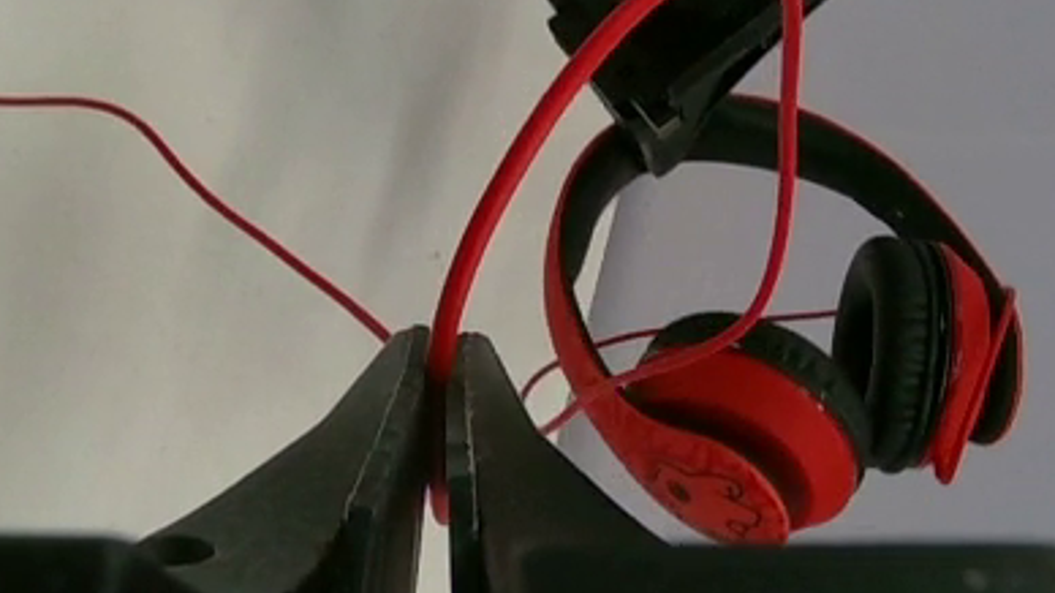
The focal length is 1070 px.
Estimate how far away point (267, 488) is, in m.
0.091
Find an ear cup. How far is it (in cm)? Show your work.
Pixel: (893, 319)
Opposite edges: (891, 238), (891, 471)
Size in the image = 471 − 238 = 233 px
Real size ≈ 8.4 cm
Distance from the camera = focal length × real size / size in the image = 1070 × 8.4 / 233 = 38.6 cm
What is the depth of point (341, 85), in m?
0.607
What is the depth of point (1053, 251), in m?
0.608
